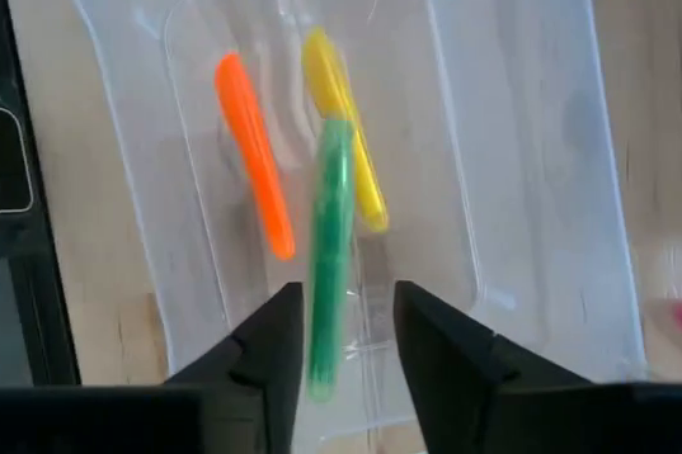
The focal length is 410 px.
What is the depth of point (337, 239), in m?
0.142
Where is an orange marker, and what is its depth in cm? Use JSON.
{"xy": [255, 150], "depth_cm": 17.3}
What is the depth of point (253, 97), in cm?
17.4
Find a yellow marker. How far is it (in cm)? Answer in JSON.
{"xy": [333, 89], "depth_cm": 17.9}
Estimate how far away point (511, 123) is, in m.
0.187
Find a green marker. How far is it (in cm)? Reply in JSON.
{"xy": [329, 252], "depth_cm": 14.2}
